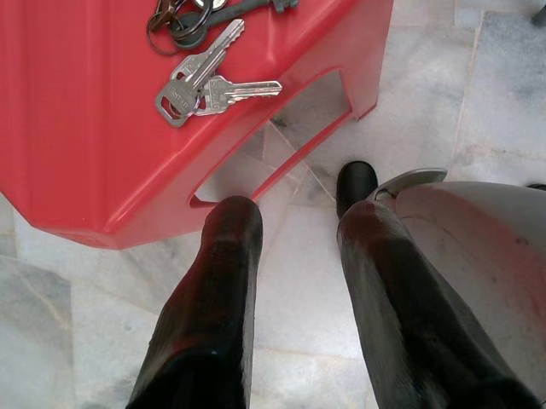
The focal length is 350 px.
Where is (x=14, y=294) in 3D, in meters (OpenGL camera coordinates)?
(-0.590, -0.195, -0.771)

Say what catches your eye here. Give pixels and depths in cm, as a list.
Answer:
- red stool (77, 127): 19.6 cm

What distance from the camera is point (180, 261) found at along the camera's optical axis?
27.03 inches

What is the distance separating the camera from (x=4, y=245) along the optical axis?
2.465 ft

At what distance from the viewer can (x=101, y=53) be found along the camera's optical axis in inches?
7.29

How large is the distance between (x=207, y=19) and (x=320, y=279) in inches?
21.48

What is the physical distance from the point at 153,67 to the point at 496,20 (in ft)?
1.969

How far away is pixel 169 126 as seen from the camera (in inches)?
7.40

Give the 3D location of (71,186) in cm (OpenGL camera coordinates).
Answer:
(-12.2, 1.3, -20.4)

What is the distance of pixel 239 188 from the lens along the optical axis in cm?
65.2

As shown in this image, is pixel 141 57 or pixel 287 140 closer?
pixel 141 57

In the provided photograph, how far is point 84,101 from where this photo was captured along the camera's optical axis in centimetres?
19.2

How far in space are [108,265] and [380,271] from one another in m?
0.755

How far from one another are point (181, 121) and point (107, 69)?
51 millimetres

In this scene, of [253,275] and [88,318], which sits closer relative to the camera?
[253,275]

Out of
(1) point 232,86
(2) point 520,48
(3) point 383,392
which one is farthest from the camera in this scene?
(2) point 520,48

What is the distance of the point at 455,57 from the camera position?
568 millimetres

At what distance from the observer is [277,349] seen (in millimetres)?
687
